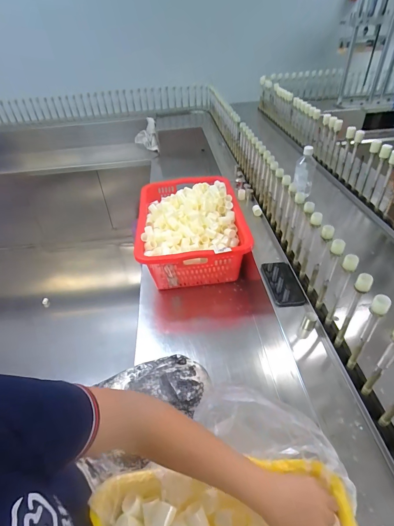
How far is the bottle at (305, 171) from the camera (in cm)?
103.7
